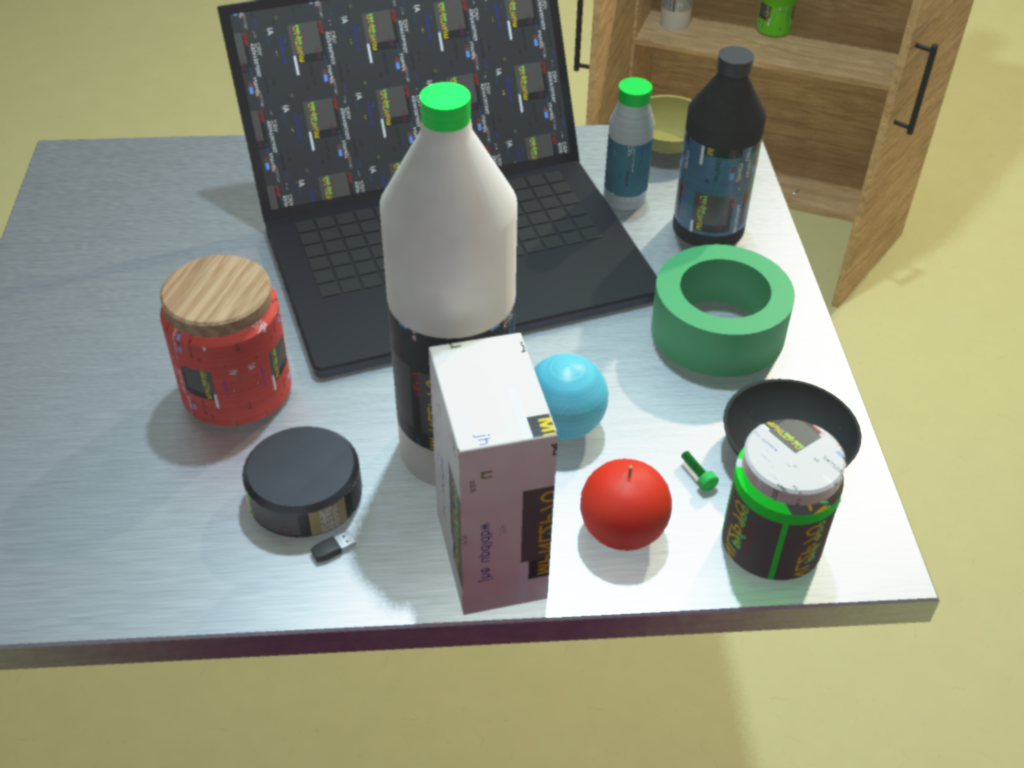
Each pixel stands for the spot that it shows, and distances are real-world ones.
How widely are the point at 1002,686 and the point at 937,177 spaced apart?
1257 mm

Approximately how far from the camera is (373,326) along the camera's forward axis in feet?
3.292

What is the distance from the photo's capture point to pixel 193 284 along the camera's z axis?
88.8cm

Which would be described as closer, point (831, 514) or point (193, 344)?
point (831, 514)

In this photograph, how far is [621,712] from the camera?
1645 mm

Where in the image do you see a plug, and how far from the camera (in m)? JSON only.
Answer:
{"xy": [333, 546], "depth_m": 0.846}

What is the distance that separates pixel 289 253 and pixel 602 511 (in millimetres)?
418

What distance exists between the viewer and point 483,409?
719 millimetres

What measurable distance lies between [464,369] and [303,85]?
0.461m

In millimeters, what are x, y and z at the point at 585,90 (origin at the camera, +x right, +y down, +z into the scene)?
(173, -690, 2788)

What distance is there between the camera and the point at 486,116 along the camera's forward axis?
114.2cm

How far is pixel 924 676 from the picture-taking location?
5.550ft

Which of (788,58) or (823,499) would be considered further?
(788,58)

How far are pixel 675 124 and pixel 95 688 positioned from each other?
1.112 m

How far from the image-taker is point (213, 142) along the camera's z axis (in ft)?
3.987

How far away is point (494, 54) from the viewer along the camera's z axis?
1.130 meters

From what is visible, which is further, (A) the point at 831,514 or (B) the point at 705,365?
(B) the point at 705,365

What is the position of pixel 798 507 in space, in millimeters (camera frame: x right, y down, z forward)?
(189, 81, 780)
